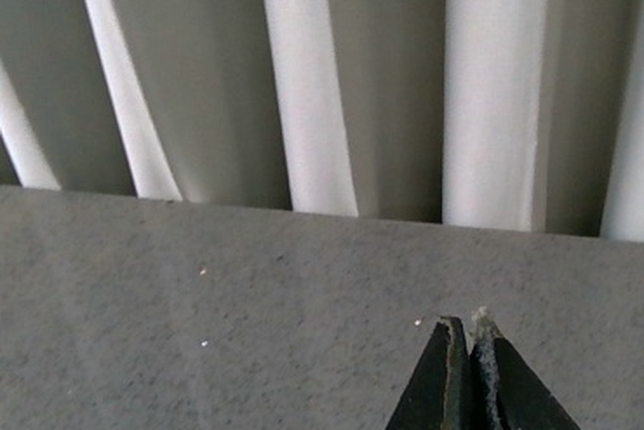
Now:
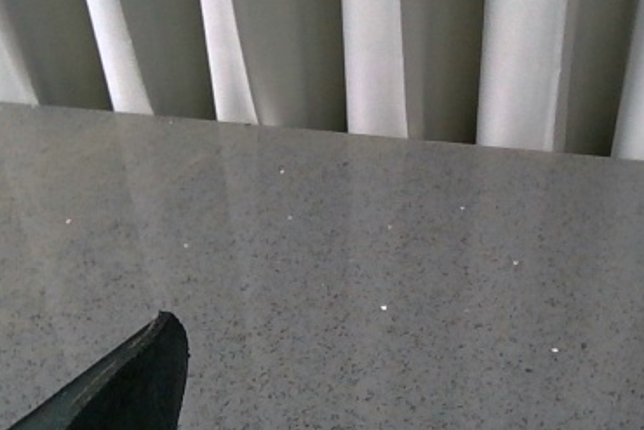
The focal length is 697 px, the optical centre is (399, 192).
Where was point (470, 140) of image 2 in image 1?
[434, 217]
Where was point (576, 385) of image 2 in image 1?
out of view
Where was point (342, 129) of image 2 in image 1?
[283, 205]
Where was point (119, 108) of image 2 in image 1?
[22, 182]
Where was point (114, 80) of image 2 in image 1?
[13, 151]
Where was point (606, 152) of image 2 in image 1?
[595, 230]
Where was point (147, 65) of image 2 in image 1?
[46, 136]
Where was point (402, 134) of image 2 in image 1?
[352, 213]
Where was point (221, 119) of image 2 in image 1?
[141, 194]
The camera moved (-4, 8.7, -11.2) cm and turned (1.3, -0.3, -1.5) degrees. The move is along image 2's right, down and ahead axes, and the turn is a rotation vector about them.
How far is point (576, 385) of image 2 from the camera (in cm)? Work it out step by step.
Same point in image 1: out of view, so can't triangulate
Estimated depth ≈ 41.5 cm
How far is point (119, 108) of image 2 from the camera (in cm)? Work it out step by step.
Same point in image 1: (22, 182)
Lens distortion: small
Corrected for the turn = (22, 182) rotated by (-1.3, 0.3, 1.5) degrees = (27, 188)
Parallax in x = 27 - 119 = -92 px
Pixels from centre = 27 - 399 = -372 px
Depth = (focal length × move right - pixels from centre × move ahead) / parallax = (697 × (-4) - (-372) × (-11.2)) / (-92) = (-2788 - 4166.4) / (-92) = -6954.4 / (-92) = 75.6 cm
